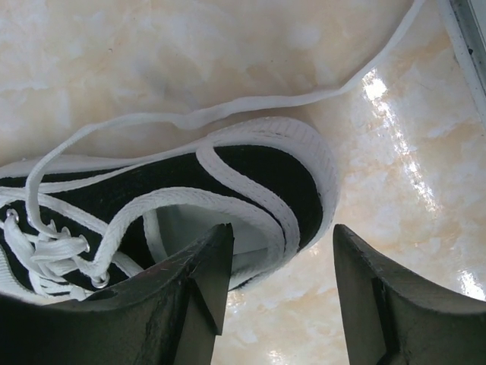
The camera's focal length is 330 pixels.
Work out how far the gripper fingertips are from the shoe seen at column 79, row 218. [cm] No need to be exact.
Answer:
roughly 9 centimetres
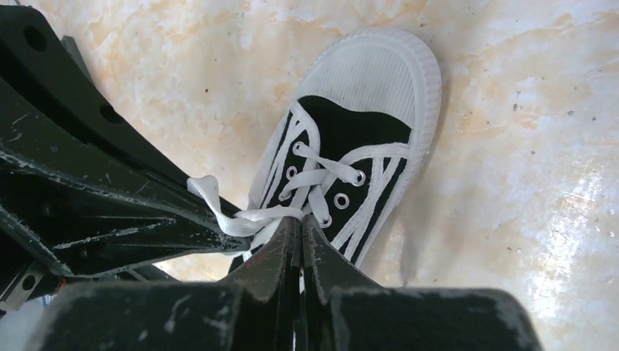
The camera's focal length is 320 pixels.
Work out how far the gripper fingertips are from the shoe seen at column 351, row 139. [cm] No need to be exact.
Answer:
roughly 6 centimetres
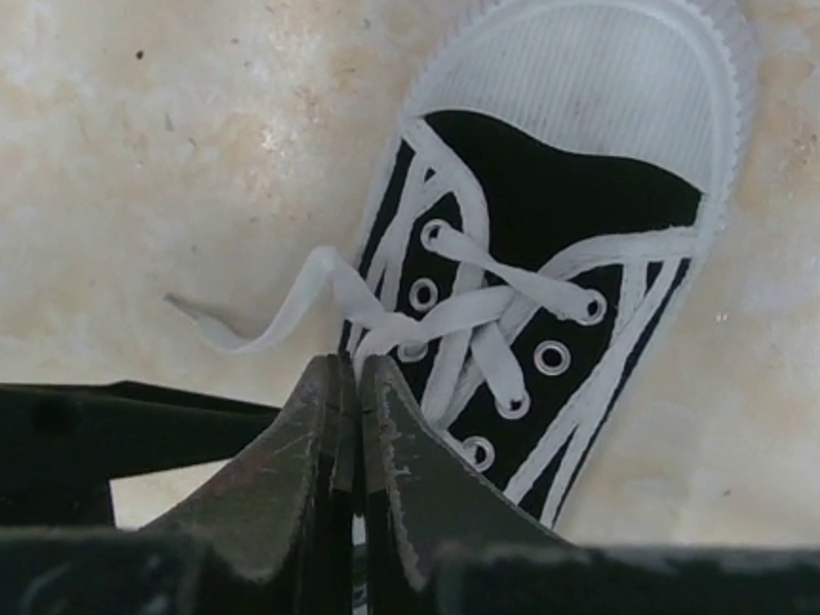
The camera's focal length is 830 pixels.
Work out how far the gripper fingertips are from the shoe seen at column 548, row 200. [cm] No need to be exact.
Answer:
roughly 8 centimetres
